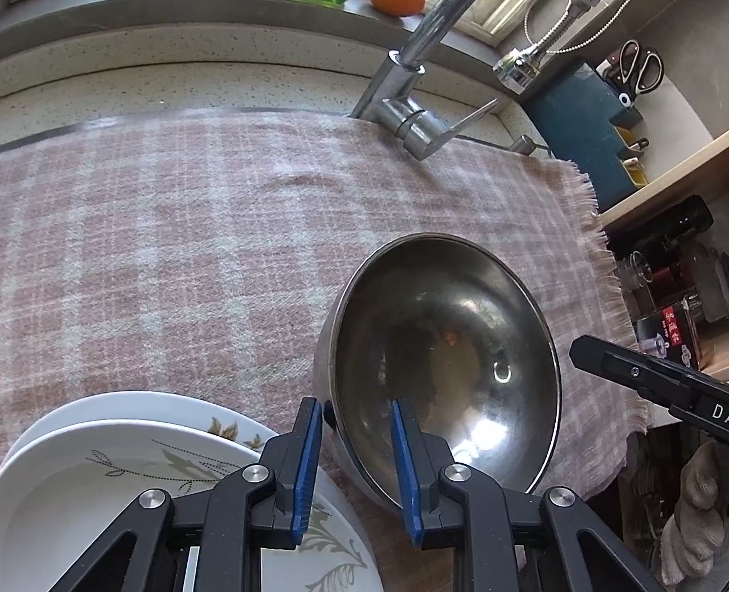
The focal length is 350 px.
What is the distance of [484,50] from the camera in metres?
0.464

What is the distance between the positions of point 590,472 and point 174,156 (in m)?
0.487

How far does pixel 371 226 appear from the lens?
0.818 feet

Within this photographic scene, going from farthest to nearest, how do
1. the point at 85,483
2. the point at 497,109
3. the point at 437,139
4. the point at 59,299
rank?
the point at 497,109
the point at 437,139
the point at 59,299
the point at 85,483

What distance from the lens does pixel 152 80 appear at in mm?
253

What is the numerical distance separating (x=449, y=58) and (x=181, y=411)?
526 mm

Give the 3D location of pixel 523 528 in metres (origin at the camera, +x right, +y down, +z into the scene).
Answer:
(0.038, 0.054, 0.061)

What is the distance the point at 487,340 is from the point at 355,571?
14.4 cm

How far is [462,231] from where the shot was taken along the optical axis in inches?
11.77

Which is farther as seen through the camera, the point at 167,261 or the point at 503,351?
the point at 503,351

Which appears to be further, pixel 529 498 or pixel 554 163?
pixel 554 163

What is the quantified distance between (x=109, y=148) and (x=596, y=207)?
576 mm

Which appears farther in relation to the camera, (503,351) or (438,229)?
(438,229)

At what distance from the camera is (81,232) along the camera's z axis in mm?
153

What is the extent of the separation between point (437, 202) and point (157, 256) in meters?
0.230

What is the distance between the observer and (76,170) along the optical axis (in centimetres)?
16.3

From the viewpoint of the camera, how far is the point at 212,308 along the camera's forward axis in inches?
6.89

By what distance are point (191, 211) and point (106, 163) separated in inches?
3.20

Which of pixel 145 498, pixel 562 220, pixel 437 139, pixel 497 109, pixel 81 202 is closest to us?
pixel 145 498

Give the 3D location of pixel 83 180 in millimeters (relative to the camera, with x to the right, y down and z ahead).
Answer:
(-183, -80, 163)

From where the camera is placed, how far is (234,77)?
0.982 ft

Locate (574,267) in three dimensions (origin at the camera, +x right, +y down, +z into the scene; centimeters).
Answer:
(26.9, -4.1, 38.7)

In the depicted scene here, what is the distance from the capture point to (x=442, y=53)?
0.397m
